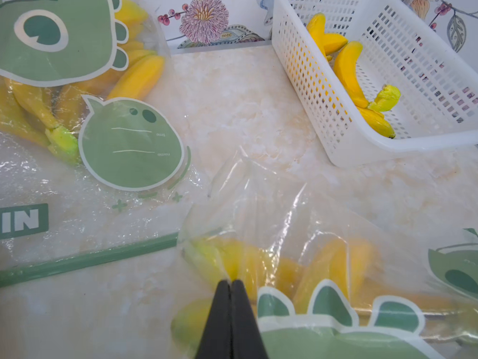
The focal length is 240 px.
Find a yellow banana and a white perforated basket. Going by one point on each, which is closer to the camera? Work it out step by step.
Yellow banana: pixel (140, 78), depth ~ 31.5 cm
White perforated basket: pixel (448, 112), depth ~ 37.1 cm
Comparison: 31.5 < 37.1
Closer: yellow banana
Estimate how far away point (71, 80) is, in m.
0.248
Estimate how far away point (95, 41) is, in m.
0.270
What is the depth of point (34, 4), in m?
0.241
